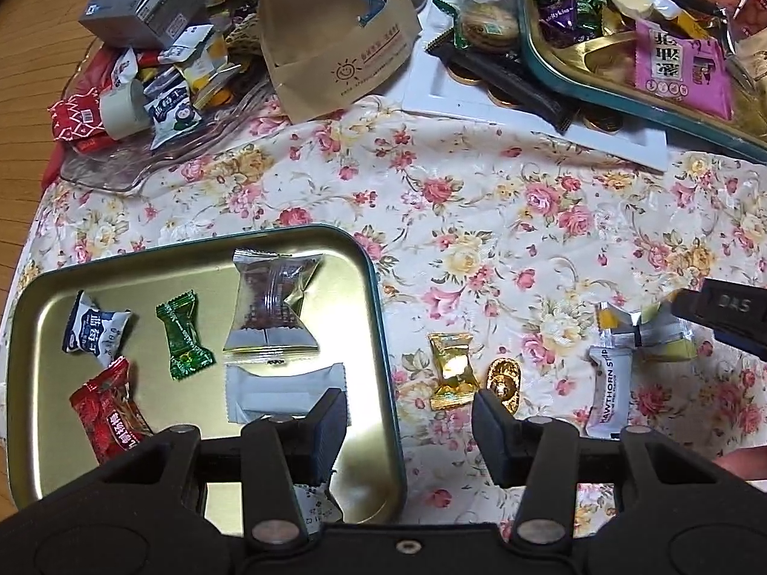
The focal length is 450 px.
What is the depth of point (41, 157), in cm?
67.8
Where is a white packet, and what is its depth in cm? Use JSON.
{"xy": [279, 393], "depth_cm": 27.1}
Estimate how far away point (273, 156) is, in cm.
32.5
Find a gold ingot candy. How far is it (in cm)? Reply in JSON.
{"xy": [504, 380], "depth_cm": 28.5}
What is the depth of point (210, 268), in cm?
31.0
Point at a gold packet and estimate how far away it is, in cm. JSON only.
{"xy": [453, 372], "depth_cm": 28.3}
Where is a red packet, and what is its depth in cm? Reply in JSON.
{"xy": [109, 414], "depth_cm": 24.3}
